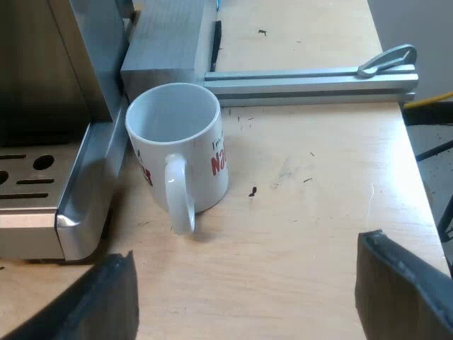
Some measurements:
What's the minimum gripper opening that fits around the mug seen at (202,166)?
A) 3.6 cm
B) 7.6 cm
B) 7.6 cm
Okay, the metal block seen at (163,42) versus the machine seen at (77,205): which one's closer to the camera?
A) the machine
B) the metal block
A) the machine
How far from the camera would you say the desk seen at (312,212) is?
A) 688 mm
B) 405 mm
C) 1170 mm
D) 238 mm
B) 405 mm
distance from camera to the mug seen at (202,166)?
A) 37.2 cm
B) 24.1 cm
A) 37.2 cm
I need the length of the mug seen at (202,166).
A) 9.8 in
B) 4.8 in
B) 4.8 in
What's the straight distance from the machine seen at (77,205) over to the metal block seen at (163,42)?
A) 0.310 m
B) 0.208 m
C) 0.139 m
B) 0.208 m
